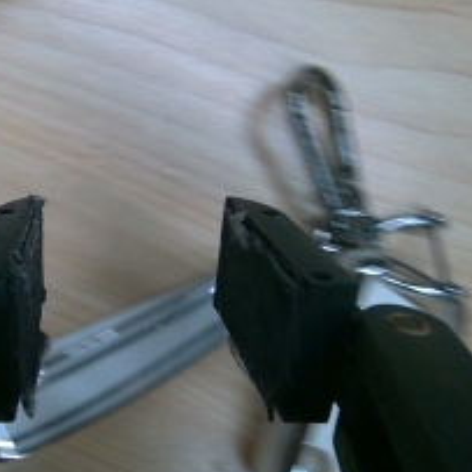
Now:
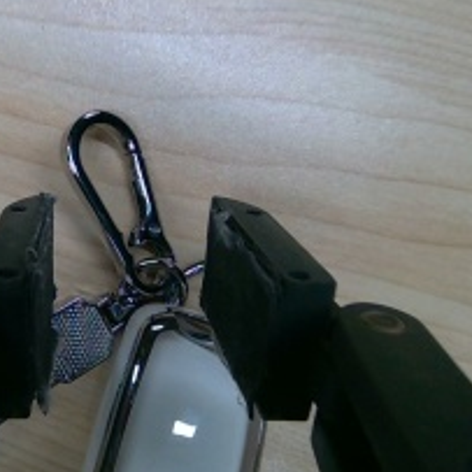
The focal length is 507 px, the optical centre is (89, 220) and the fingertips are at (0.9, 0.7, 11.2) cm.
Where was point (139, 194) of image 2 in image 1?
[338, 153]
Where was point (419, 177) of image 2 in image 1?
out of view
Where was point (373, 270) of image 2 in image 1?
out of view
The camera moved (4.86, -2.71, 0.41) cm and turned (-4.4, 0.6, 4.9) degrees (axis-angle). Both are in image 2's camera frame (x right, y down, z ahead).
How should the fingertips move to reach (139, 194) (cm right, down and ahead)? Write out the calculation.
Same point in image 1: (338, 153)
Lens distortion: small
With the camera's turn undone = (338, 153) rotated by (4.4, -0.6, -4.9) degrees = (327, 92)
Shift in x = 327 - 139 = 188 px
Pixels from centre = 327 - 89 = 238 px
Depth = (focal length · move right - pixels from centre · move ahead) / shift = (507 · 4.86 - 238 · 0.41) / 188 = (2464.02 - 97.58) / 188 = 2366.44 / 188 = 12.6 cm
Right of the camera = (x - centre x) · depth / focal length = (139 - 89) · 12.6 / 507 = 1.2 cm
Down from the camera = (y - centre y) · depth / focal length = (194 - 220) · 12.6 / 507 = -0.6 cm
Offset = (right, down, depth) - fingertips = (1.2, -0.6, 12.6) - (0.9, 0.7, 11.2) = (0.3, -1.3, 1.4) cm
Between the fingers? no
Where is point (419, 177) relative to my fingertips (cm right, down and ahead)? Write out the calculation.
Same point in image 1: out of view, so can't triangulate
Depth by eye ≈ 13.0 cm
Right of the camera = (x - centre x) · depth / focal length = (419 - 89) · 13.0 / 507 = 8.5 cm
Down from the camera = (y - centre y) · depth / focal length = (177 - 220) · 13.0 / 507 = -1.1 cm
Offset = (right, down, depth) - fingertips = (8.5, -1.1, 13.0) - (0.9, 0.7, 11.2) = (7.6, -1.8, 1.8) cm
Between the fingers? no
